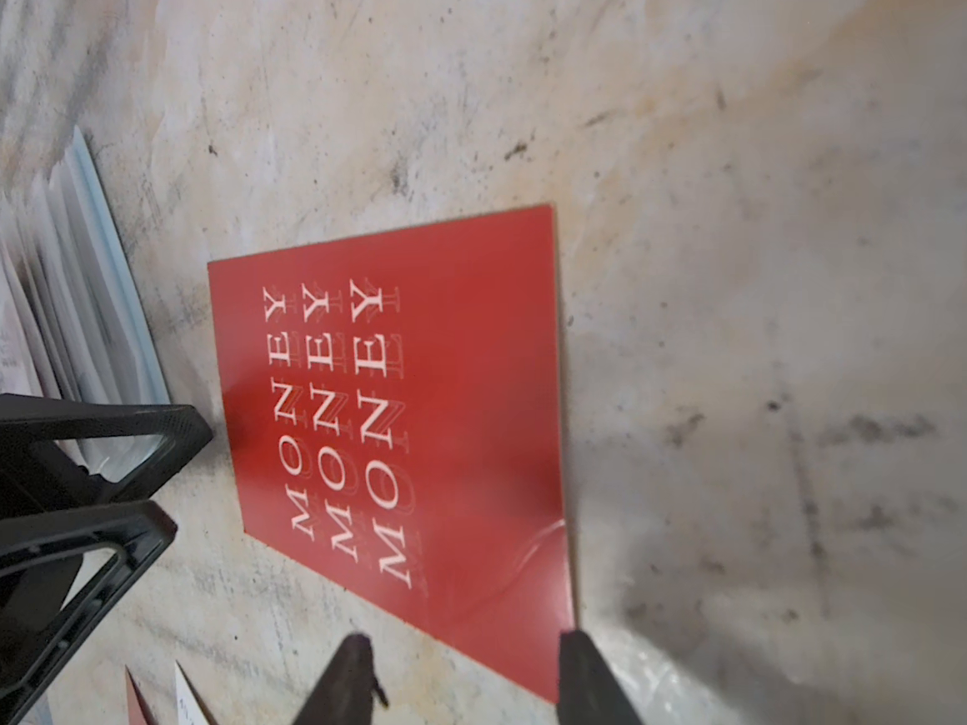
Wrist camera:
1. What would the coordinates of the sleeved red card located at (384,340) be in the camera's reference frame (x right, y down, z forward), in inches?
(-0.7, -0.1, 5.3)
